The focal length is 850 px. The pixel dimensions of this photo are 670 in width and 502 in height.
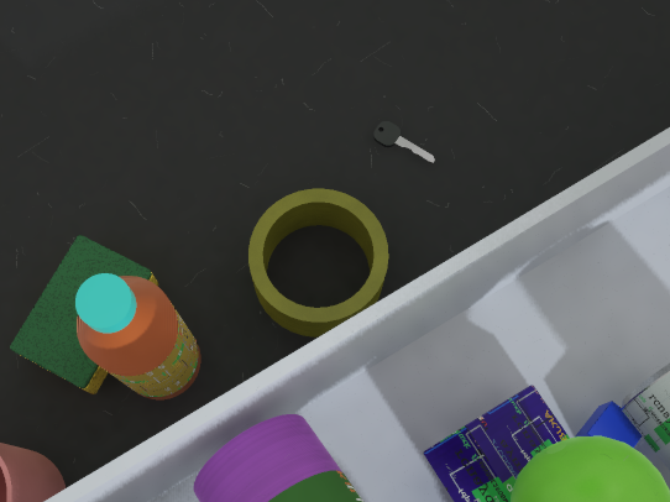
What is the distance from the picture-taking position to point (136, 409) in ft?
1.95

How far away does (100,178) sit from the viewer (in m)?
0.65

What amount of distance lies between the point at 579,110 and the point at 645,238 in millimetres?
111

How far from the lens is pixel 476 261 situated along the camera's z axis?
0.46 metres

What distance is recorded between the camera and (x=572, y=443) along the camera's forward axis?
0.46 m

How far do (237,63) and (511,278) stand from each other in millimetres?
273

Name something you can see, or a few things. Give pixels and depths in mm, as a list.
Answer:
- key (396, 139): 657 mm
- bottle (136, 335): 464 mm

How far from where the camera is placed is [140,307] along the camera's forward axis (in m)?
0.46

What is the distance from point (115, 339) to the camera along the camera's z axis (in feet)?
1.50

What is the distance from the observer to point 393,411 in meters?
0.59

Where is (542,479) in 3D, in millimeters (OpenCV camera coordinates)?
(107, 118, 441)

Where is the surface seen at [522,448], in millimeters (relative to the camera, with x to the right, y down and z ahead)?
(115, 121, 524)

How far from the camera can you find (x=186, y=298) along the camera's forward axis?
619mm
